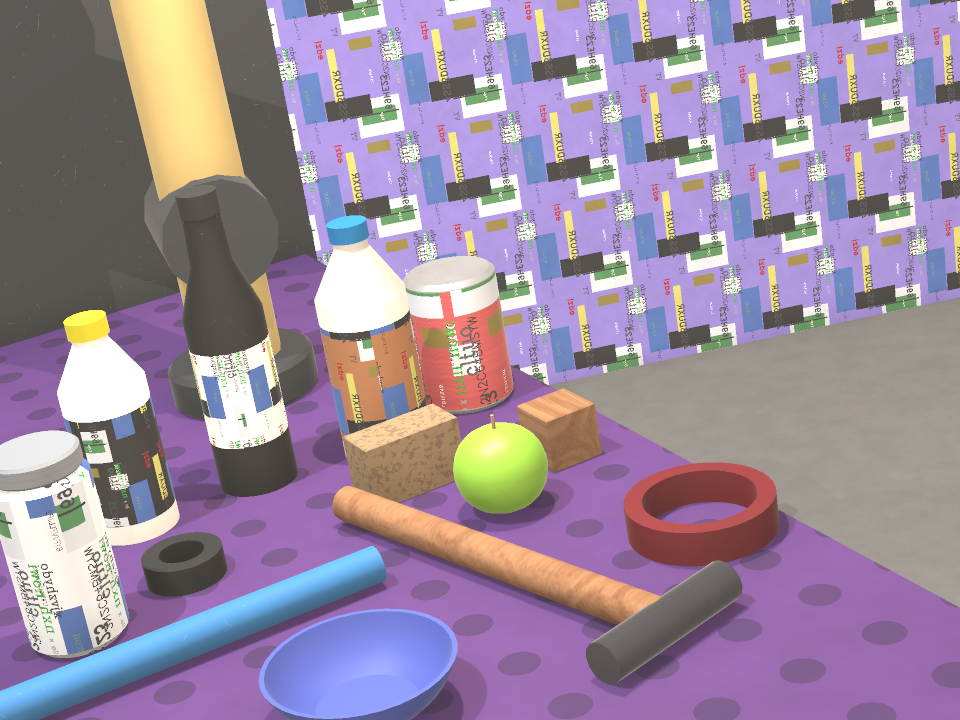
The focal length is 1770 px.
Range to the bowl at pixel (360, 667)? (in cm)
106 cm.
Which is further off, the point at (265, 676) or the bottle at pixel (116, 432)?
The bottle at pixel (116, 432).
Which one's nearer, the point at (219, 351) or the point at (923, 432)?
The point at (219, 351).
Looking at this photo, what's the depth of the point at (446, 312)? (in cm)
137 cm.
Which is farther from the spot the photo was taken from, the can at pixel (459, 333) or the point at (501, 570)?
The can at pixel (459, 333).
